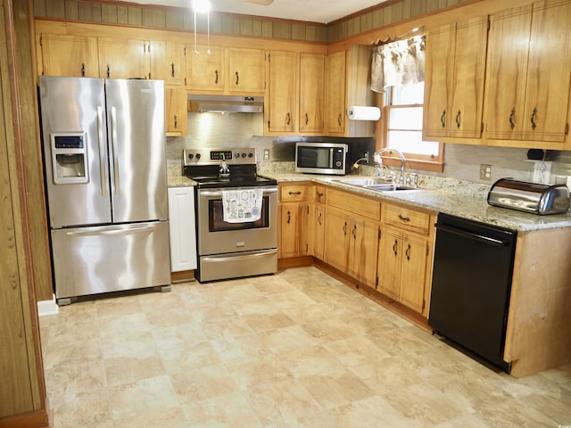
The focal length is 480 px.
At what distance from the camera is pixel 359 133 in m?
4.82

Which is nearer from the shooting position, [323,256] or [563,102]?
[563,102]

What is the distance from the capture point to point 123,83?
3756 millimetres

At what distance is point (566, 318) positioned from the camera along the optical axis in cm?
287

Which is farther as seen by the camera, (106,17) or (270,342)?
(106,17)

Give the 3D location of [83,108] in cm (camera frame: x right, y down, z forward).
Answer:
(-155, -81, 366)

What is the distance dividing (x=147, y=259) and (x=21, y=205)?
2.00 m

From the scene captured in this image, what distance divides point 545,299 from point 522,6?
175 cm

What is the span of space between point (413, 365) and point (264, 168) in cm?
285

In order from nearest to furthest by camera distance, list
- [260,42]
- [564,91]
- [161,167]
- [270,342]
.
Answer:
[564,91] < [270,342] < [161,167] < [260,42]

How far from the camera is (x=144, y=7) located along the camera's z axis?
4250 mm

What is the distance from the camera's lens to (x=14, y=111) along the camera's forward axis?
207 cm

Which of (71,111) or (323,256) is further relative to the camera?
(323,256)

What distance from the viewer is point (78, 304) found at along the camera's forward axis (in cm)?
390

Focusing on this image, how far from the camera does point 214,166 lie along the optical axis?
16.1ft

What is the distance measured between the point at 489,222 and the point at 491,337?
678 mm

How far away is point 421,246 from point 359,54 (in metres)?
2.23

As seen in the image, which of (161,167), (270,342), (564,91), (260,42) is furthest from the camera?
(260,42)

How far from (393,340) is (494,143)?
147 centimetres

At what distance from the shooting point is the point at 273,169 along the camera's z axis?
17.1 ft

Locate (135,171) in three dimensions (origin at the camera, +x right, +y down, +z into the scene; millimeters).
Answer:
(-1233, -348, 3912)

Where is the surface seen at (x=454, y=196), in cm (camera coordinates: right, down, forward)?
(128, -13, 360)

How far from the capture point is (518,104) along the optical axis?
2.94 meters
